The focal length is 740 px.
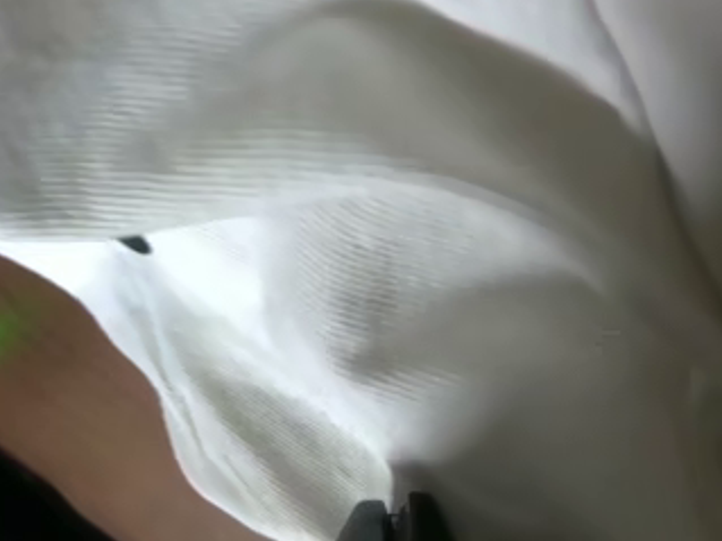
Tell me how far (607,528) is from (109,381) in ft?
0.54

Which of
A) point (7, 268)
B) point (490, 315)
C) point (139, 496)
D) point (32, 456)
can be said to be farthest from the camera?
point (32, 456)

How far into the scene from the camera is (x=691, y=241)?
0.08m

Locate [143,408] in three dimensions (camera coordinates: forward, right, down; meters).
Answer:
(0.219, -0.064, 0.041)

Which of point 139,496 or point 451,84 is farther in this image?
point 139,496

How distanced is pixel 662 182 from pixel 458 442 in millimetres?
40

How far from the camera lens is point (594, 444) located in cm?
9.0

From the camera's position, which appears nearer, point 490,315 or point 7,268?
point 490,315

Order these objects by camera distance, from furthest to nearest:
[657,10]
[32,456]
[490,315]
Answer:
[32,456], [490,315], [657,10]

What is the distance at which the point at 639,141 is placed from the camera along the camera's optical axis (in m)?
0.08

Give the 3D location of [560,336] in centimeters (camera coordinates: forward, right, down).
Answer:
(8.7, 2.4, 0.8)

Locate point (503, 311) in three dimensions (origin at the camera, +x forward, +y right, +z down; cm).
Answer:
(8.8, 1.7, 0.5)

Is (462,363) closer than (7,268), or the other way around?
(462,363)

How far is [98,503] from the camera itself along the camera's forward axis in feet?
0.94

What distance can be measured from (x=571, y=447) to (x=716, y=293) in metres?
0.03

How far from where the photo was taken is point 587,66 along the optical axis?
7.4cm

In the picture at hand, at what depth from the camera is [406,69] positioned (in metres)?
0.08

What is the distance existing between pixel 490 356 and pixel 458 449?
0.043 feet

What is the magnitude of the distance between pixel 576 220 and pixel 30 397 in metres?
0.23

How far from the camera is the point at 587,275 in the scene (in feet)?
0.27

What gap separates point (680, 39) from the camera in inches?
2.68

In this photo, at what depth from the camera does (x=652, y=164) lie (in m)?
0.08
